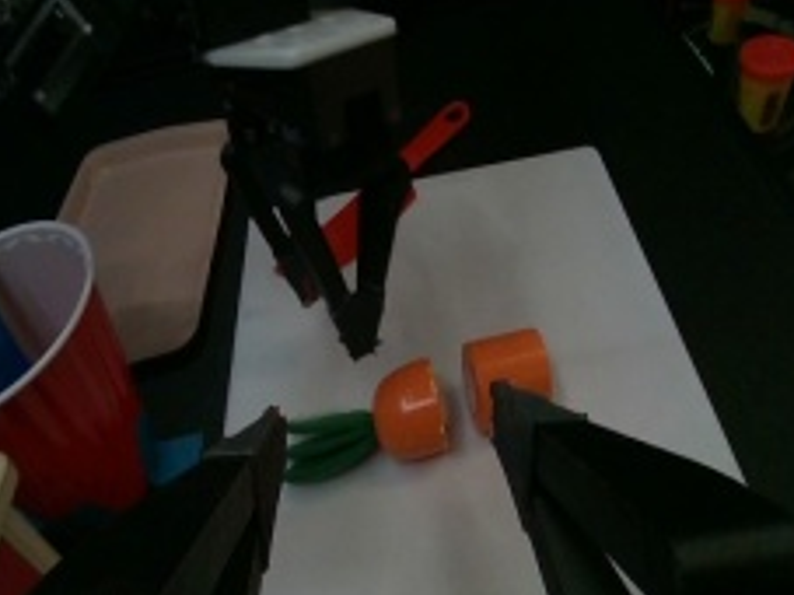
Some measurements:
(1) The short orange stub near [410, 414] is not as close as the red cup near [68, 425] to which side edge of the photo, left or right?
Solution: left
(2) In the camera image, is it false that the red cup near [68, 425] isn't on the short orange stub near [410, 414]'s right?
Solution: no
